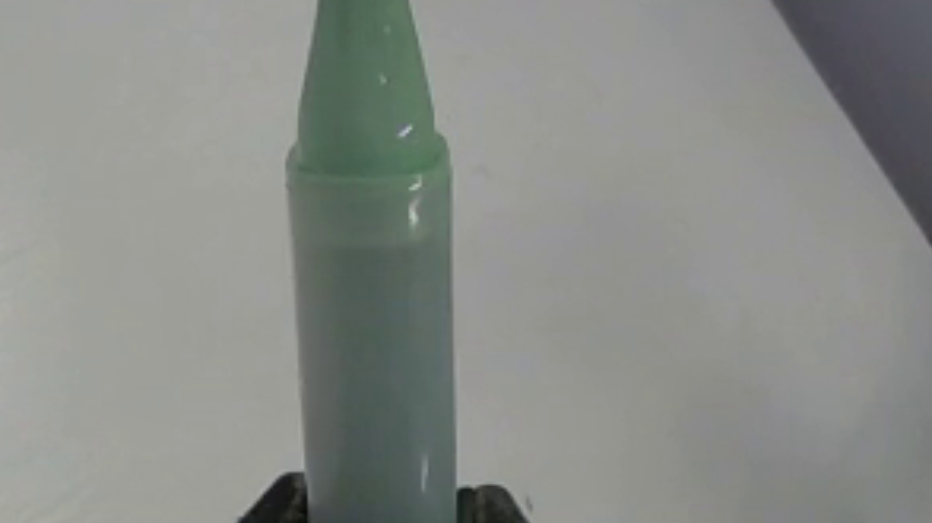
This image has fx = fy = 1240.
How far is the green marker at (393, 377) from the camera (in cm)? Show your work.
Physical size ≈ 1.3 cm
Edges: (304, 380), (453, 376)
Apparent size = √((453 - 304)² + (380 - 376)²) = 149 px
Distance from the camera = focal length · physical size / apparent size = 1240 · 1.3 / 149 = 10.8 cm
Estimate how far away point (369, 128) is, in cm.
10.1
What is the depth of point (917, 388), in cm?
58.3
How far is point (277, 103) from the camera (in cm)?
39.0
